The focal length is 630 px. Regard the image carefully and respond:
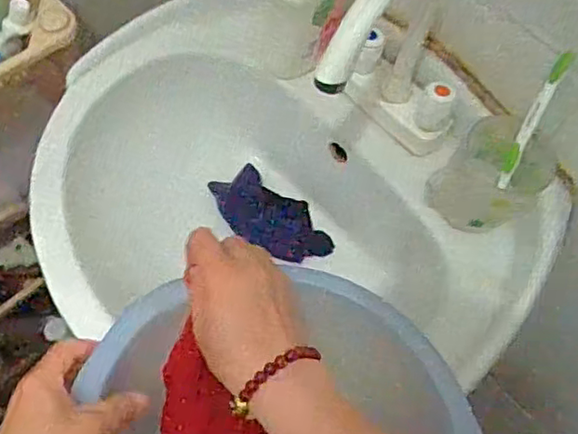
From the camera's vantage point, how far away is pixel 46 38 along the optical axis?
2.194 ft

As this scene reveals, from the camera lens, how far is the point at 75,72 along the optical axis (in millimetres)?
687

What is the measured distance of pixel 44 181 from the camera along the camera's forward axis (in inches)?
24.76

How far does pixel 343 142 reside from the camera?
0.714 m

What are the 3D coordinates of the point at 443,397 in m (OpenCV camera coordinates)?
(0.109, 0.128, 0.451)

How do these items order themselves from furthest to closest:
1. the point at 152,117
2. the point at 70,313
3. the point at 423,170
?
1. the point at 152,117
2. the point at 423,170
3. the point at 70,313

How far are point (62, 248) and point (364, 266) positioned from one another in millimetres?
334

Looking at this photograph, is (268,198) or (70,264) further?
(268,198)

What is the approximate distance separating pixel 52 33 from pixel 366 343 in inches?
18.35

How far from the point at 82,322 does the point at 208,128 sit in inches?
11.41

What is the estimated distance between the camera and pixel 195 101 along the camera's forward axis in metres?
0.750

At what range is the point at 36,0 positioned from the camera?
685mm

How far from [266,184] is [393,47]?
23.0cm

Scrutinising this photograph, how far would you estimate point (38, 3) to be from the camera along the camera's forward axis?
0.685 meters

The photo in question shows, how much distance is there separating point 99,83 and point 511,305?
485 millimetres

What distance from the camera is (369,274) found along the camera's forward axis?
731 mm

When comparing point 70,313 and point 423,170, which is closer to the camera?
point 70,313

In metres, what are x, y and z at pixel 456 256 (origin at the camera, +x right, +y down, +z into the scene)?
(0.165, 0.039, 0.627)

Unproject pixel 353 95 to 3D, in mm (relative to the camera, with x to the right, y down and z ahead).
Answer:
(70, -133, 695)

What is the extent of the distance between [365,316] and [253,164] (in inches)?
13.13

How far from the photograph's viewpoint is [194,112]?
0.755 m

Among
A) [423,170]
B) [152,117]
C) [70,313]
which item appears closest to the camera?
[70,313]

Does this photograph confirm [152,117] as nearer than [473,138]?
No
